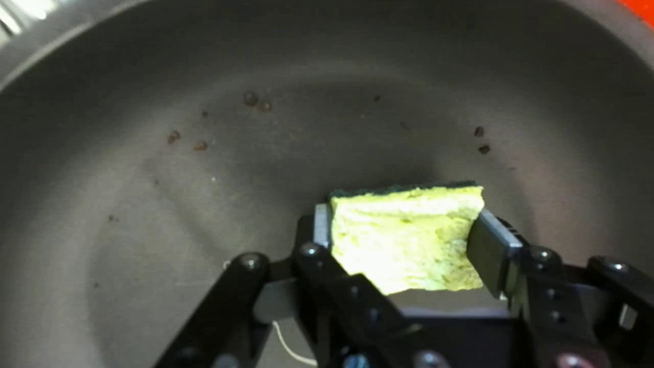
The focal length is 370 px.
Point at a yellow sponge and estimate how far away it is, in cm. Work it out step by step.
Position in the image: (403, 242)
Edges: (406, 187), (411, 289)
Apparent size = √((411 − 406)² + (289 − 187)²) = 102 px
Physical size ≈ 4.4 cm
Depth = focal length × physical size / apparent size = 370 × 4.4 / 102 = 16.0 cm
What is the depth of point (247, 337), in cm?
9.3
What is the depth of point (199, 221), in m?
0.166
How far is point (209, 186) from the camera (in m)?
0.161
